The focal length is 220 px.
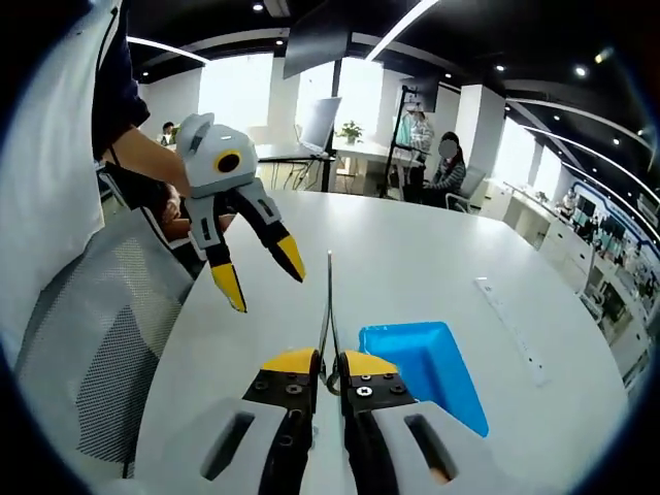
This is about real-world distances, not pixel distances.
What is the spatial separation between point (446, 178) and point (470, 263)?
176.6 cm

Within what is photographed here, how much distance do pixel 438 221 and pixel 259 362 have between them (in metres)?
0.685

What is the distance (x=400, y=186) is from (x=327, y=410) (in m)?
2.326

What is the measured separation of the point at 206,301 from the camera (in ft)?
0.957

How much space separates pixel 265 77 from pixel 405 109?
10.554 ft

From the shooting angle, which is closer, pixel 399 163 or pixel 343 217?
pixel 343 217

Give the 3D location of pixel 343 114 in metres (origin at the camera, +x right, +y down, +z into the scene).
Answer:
(0.230, -2.505, 3.416)

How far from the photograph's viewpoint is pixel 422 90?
1.317 metres

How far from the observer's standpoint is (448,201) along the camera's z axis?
72.75 inches

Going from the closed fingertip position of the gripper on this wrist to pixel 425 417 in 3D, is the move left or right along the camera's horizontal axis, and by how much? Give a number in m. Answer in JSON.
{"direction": "right", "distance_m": 0.025}

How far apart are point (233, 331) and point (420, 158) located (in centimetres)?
231.7

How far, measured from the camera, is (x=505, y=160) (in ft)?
10.505

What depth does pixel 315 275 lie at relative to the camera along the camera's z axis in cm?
38.0

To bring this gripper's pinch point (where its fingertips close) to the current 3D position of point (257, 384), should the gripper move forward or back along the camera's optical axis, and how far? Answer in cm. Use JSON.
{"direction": "back", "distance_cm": 5.7}

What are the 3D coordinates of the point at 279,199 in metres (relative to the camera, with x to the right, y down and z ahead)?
(-0.159, -0.163, 0.651)

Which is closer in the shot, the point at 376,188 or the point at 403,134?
the point at 403,134

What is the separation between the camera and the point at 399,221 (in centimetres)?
62.5

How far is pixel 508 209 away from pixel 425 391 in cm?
305.1

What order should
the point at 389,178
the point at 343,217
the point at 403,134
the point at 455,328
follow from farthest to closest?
the point at 389,178 → the point at 403,134 → the point at 343,217 → the point at 455,328

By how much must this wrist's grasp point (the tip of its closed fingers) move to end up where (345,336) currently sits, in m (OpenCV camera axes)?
(0.016, 0.053, 0.155)

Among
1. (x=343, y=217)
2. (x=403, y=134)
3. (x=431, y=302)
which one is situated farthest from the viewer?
(x=403, y=134)

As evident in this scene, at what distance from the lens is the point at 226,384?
7.72 inches

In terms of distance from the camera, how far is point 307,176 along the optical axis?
3285mm

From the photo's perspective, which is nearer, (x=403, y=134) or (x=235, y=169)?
(x=235, y=169)

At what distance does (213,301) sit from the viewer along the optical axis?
0.295 m

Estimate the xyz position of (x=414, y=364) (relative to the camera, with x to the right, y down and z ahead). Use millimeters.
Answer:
(110, 149, 247)

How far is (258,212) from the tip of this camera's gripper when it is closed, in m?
0.164
